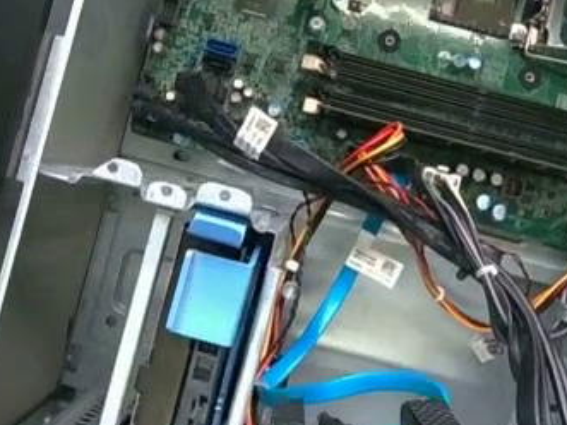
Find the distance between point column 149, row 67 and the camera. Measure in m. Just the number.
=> 0.349
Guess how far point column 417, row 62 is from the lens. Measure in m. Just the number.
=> 0.344
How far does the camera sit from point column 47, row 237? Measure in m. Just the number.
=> 0.296
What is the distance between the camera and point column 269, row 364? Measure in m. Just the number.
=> 0.299
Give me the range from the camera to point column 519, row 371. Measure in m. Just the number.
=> 0.265
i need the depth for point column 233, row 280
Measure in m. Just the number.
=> 0.212
